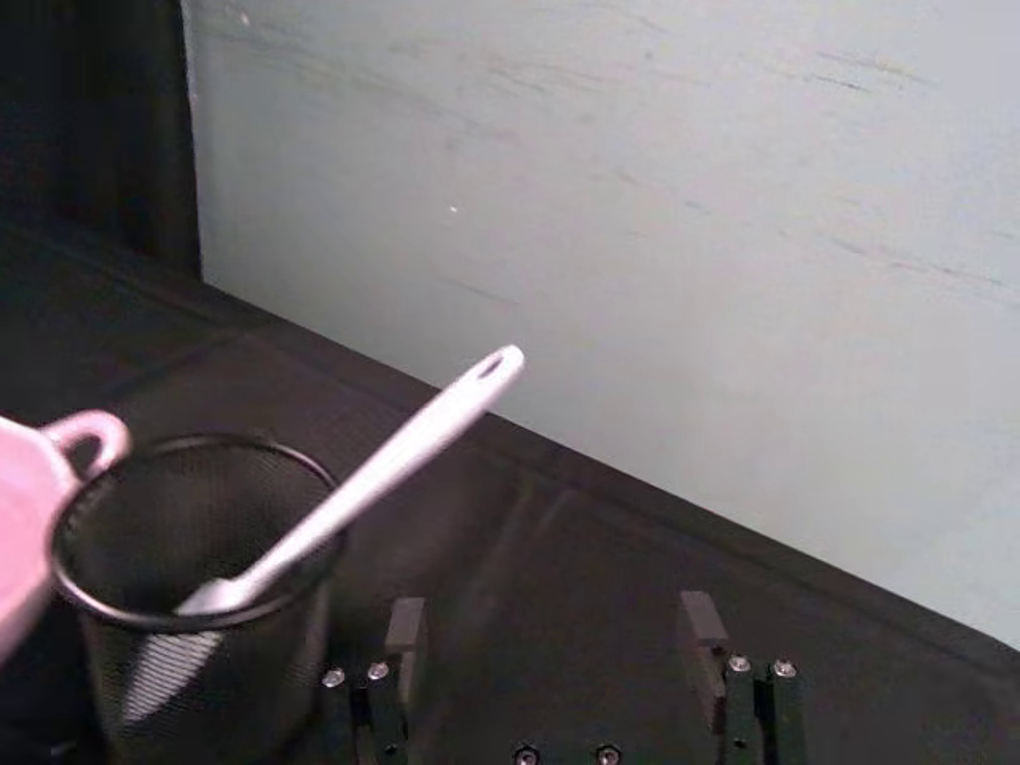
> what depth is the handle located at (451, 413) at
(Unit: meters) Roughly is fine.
roughly 0.19 meters
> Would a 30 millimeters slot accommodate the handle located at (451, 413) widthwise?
yes
